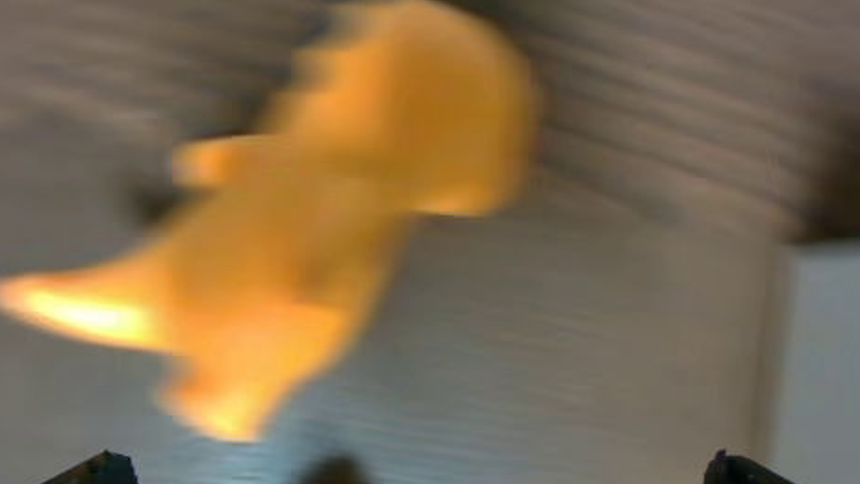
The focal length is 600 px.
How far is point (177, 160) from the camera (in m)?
0.210
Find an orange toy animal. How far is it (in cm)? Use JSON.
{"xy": [392, 141], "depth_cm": 15.8}
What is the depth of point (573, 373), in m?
0.226
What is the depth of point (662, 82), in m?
0.232
